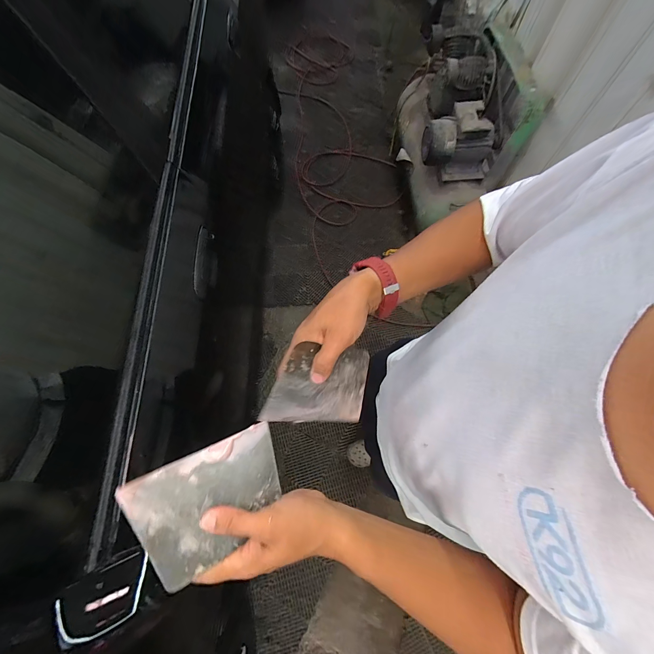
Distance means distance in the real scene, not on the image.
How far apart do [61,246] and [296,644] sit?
2.223 metres

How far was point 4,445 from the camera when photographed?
0.756 metres

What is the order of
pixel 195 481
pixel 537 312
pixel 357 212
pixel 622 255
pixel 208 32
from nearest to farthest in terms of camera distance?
pixel 622 255 < pixel 537 312 < pixel 195 481 < pixel 208 32 < pixel 357 212

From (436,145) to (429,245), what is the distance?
117.3 centimetres

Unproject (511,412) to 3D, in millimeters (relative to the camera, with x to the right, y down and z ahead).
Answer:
(151, 70, 246)

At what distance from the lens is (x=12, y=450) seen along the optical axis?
765mm

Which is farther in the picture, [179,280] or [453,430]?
[179,280]

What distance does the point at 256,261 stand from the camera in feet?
5.511

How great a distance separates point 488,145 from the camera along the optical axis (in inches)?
50.94

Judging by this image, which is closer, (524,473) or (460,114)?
(524,473)

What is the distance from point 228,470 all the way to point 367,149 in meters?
2.458

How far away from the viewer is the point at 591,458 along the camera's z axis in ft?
0.606

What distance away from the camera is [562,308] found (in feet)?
0.747

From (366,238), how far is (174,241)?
43.38 inches

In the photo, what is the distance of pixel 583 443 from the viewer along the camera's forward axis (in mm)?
190

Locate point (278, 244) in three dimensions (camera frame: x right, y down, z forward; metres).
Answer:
(-0.296, -0.501, 1.825)

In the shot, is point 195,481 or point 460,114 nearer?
point 195,481

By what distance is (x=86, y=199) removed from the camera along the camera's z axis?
159.2 centimetres

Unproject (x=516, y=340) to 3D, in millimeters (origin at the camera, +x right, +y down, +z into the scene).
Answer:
(161, 12, 254)

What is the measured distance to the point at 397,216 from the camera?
6.227 ft

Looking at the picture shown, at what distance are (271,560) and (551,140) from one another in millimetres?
1694

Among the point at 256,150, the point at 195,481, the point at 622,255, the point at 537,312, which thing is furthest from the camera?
the point at 256,150

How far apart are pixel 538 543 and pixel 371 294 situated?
261 mm
